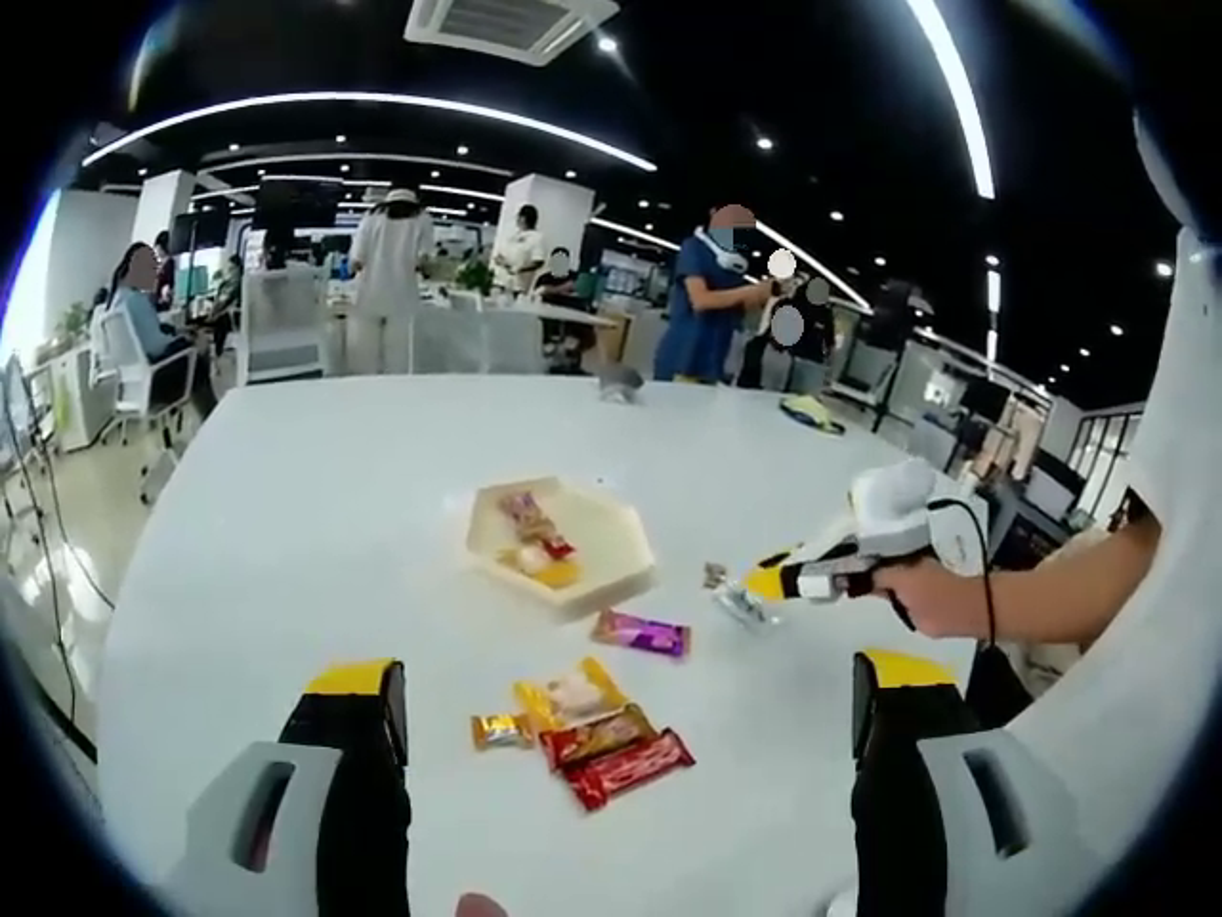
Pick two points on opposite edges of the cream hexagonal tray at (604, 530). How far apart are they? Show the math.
Real size: about 20.2 cm
Opposite edges: (471, 518), (653, 570)
Apparent size = sqrt((653 - 471)^2 + (570 - 518)^2) = 189 px
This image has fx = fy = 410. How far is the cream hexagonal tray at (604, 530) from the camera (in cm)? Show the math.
Distance = focal length * real size / apparent size = 410 * 20.2 / 189 = 43.8 cm
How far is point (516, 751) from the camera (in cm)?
22.6
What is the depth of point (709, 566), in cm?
48.0
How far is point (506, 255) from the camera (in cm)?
344.4
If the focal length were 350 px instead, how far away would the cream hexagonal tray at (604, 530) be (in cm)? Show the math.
Distance = focal length * real size / apparent size = 350 * 20.2 / 189 = 37.4 cm
